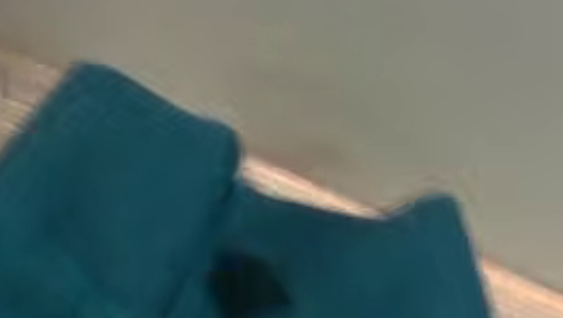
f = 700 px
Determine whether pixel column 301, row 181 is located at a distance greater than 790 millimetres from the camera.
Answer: no
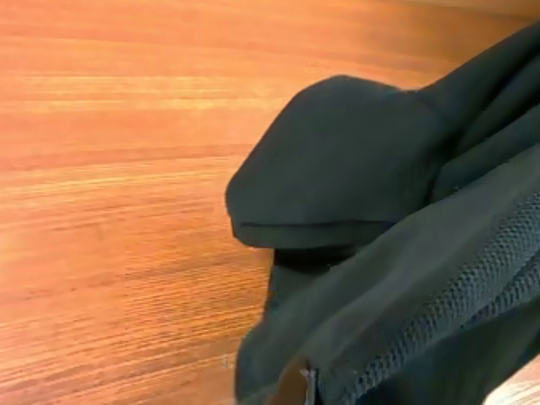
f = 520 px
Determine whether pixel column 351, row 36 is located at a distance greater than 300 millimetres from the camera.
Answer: yes
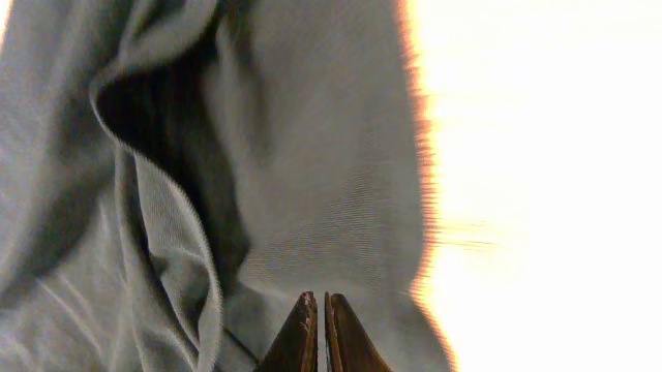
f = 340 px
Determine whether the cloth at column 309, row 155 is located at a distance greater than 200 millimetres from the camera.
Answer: no
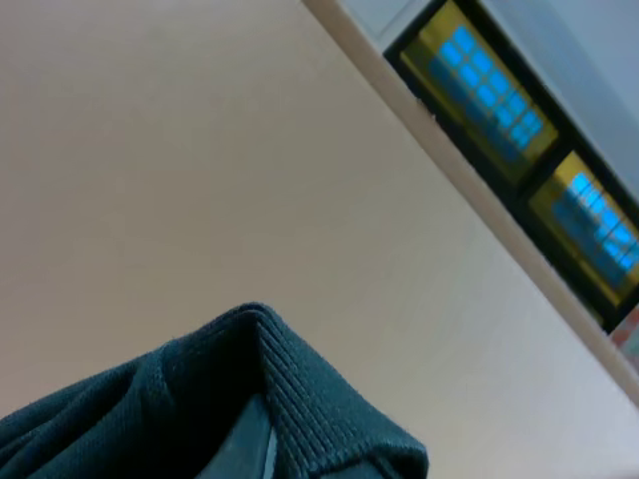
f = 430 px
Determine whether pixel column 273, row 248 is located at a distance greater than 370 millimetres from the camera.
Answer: yes
